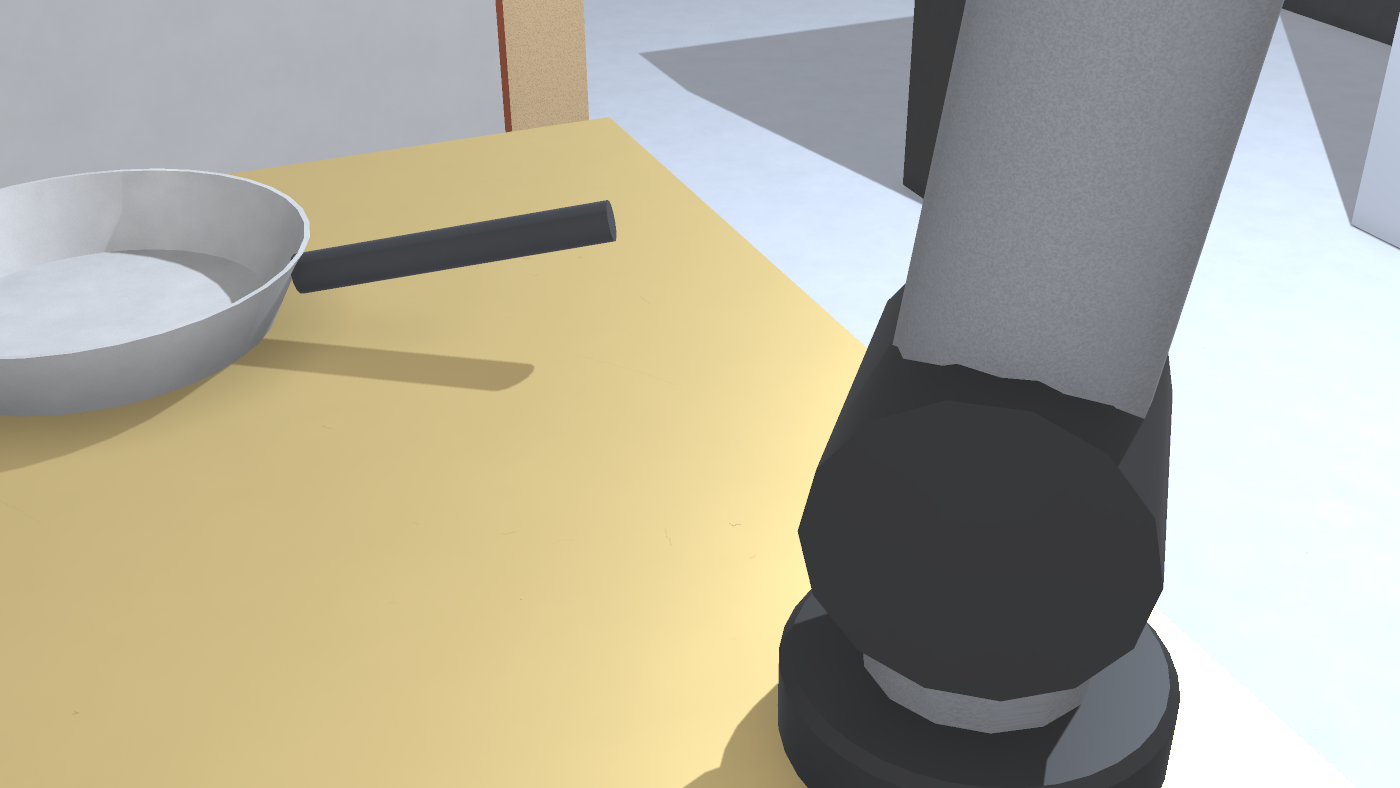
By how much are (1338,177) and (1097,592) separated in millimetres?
2708

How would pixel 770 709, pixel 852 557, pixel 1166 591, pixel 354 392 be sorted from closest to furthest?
pixel 852 557 < pixel 770 709 < pixel 354 392 < pixel 1166 591

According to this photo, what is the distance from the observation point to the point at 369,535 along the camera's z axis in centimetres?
64.3

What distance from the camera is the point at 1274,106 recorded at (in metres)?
3.20

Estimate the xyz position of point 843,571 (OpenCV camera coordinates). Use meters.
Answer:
(0.043, 0.053, 0.448)

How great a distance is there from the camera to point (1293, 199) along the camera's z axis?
2.76 m

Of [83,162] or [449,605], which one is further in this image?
[83,162]

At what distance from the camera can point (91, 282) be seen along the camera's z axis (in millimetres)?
855

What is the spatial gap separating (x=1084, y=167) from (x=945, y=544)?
11.7cm

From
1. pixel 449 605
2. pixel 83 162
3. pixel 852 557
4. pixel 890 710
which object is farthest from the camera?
pixel 83 162

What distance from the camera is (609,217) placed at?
0.77 meters

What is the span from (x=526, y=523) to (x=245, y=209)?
0.34 meters

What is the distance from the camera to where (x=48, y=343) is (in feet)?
2.59

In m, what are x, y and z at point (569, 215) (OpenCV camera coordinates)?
(-0.067, -0.092, 0.767)

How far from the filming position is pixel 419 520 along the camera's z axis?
2.142 feet

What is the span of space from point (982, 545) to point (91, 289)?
60.7 centimetres

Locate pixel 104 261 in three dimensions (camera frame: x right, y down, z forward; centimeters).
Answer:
(-35.2, -7.8, 88.0)

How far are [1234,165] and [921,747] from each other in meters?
2.68

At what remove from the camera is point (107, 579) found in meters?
0.62

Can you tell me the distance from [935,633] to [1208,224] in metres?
0.14

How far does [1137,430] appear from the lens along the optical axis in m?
0.43

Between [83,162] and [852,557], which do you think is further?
[83,162]
